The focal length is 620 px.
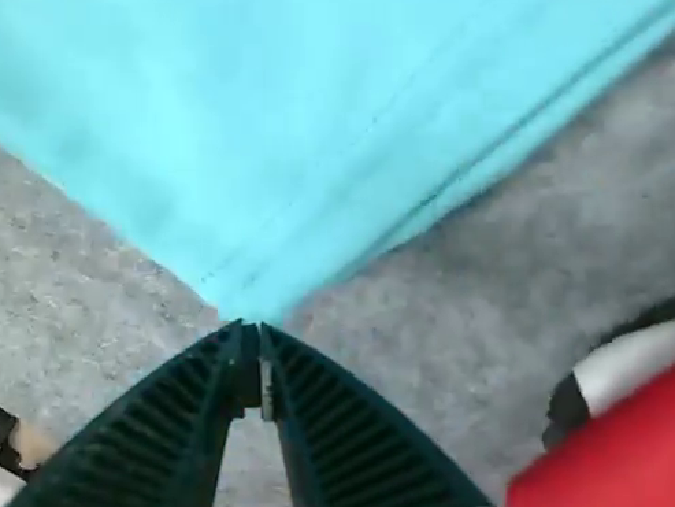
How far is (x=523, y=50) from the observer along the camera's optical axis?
0.131m

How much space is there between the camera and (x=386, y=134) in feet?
0.477

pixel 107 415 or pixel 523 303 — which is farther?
pixel 523 303

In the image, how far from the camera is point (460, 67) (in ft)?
0.442

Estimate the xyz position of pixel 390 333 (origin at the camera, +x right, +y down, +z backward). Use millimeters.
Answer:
(15, 23, -182)

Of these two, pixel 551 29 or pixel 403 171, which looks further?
pixel 403 171

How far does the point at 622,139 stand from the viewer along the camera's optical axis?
0.461 ft

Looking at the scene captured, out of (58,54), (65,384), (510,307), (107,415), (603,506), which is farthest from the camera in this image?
(65,384)

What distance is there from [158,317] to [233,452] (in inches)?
2.58

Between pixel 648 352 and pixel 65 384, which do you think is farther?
pixel 65 384

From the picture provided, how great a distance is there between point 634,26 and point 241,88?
0.082m

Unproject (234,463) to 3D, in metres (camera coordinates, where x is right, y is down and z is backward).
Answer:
(-0.038, 0.078, -0.230)

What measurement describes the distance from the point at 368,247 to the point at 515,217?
0.037 meters

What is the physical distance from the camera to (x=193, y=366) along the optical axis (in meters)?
0.115

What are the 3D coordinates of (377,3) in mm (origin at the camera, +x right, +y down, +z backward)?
(8, -51, -130)

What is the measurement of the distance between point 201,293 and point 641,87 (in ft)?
0.403

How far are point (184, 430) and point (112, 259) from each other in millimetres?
96

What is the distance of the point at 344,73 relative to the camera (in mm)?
139

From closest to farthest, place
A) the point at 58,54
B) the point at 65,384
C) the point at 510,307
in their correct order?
the point at 58,54
the point at 510,307
the point at 65,384

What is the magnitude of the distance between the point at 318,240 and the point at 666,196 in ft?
0.269

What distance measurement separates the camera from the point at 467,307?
173mm

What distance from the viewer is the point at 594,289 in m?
0.164

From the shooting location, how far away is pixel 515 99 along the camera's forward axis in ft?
0.448
